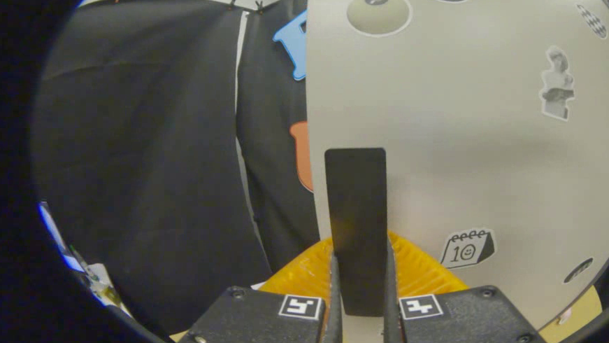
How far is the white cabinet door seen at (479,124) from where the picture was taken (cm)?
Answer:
around 11.4 centimeters
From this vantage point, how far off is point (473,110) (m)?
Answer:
around 0.114 meters
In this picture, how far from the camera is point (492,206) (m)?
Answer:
around 0.120 meters
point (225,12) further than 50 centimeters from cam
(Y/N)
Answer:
Y
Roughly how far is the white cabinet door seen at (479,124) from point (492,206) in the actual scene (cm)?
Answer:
around 7.2 centimeters
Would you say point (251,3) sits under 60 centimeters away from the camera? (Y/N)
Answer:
N
